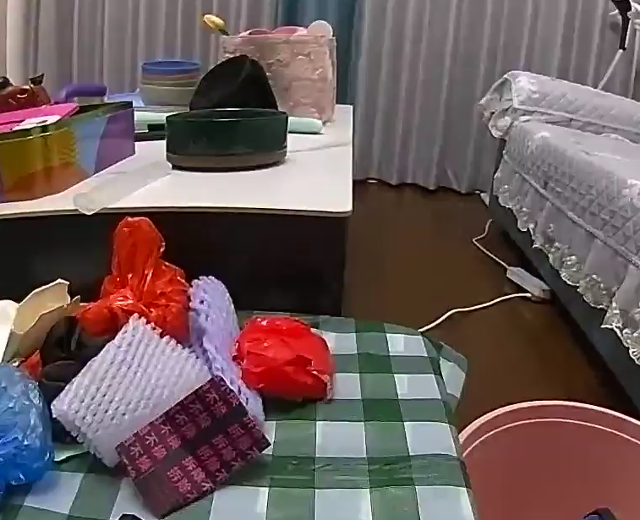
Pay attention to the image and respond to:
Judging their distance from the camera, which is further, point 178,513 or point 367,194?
point 367,194

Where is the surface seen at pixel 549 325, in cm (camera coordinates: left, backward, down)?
(-54.8, -115.2, 14.1)

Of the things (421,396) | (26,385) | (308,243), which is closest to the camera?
(26,385)

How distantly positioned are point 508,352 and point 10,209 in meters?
0.944

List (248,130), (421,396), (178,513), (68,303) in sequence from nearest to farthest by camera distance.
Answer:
(178,513), (421,396), (68,303), (248,130)

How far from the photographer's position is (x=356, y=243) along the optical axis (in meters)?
1.615

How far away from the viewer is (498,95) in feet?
5.732

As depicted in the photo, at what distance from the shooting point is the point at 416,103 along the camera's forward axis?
2210 millimetres

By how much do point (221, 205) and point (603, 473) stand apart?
0.419 meters

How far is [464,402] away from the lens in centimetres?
86.3

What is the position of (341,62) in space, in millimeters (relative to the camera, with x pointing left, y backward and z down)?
(-80, -2151, -864)

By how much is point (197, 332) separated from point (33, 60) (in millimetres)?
2399

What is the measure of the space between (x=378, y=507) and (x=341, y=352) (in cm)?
16.6

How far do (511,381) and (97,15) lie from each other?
228.0 centimetres

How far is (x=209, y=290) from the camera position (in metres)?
0.392

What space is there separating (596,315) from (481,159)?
4.748 ft

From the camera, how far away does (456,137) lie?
224.8 cm

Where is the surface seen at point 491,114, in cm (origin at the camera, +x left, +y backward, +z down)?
(-61.0, -180.0, -55.9)

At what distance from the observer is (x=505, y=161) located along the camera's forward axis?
5.455 ft

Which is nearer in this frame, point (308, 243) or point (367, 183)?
point (308, 243)

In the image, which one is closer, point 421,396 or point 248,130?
point 421,396

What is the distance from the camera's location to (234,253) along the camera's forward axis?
0.448m

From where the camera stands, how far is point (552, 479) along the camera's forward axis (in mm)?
415
